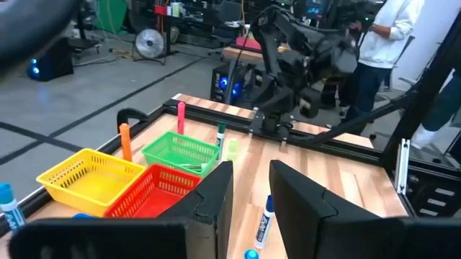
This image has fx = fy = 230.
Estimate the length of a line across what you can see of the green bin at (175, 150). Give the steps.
Actual size ≈ 16.1 cm
Edge pixels: (147, 145), (215, 161)
Size in the image = √((215 − 147)² + (161 − 145)²) = 70 px
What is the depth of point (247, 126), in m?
0.77
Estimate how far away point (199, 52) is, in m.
5.00
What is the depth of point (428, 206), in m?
0.69
